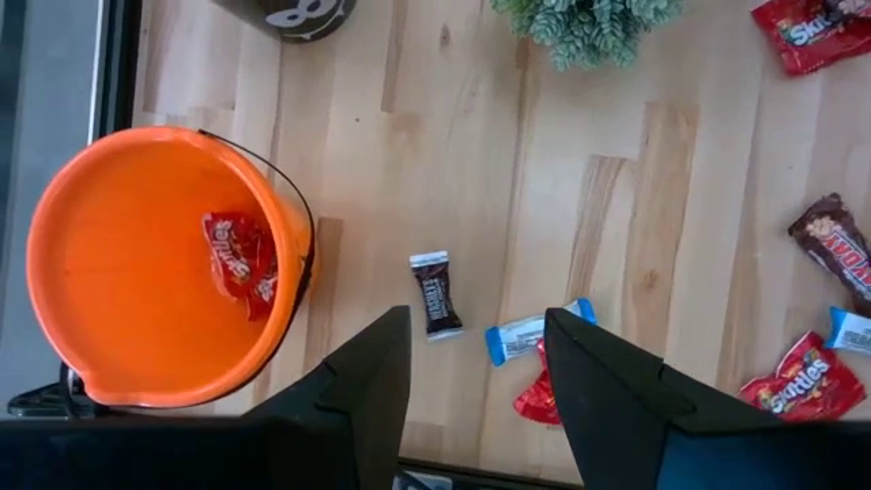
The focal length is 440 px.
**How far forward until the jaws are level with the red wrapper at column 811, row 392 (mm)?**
190

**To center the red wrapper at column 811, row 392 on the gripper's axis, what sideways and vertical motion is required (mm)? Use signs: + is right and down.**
[+283, +168]

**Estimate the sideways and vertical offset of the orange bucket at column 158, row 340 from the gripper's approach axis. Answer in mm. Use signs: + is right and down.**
[-208, +110]

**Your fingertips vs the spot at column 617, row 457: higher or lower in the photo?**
higher

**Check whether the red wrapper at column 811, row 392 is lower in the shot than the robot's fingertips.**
yes

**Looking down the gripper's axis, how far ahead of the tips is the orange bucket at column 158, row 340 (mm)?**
169

